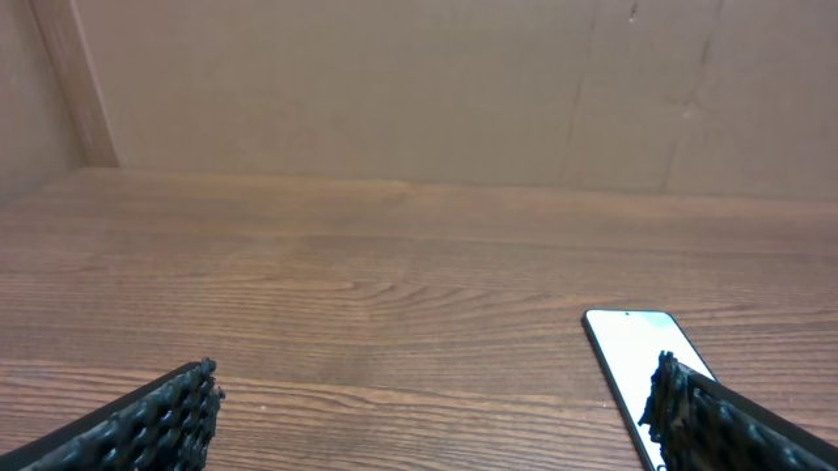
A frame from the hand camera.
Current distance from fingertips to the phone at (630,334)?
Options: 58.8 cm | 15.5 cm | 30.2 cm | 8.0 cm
30.2 cm

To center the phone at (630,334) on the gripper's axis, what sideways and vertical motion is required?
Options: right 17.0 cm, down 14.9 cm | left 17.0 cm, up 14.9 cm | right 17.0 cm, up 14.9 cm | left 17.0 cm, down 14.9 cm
right 17.0 cm, down 14.9 cm

